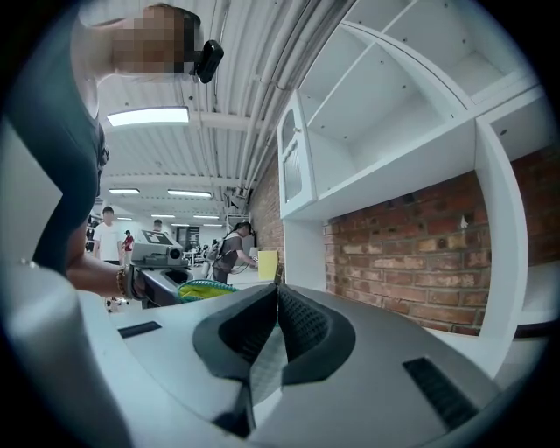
The distance of the spot at 271,218 from the pouch at 206,288 is about 176 cm.
Taking the pouch at 206,288 as the reference, the spot at 271,218 is farther away by 176 cm.
From the viewpoint of this photo, the spot at 178,168 is 255 cm away.
The camera sees the spot at 274,127 at a depth of 143 cm.
The estimated depth of the spot at 219,209 from the camera is 390 cm.
The camera sees the spot at 338,271 at a depth of 69 cm.
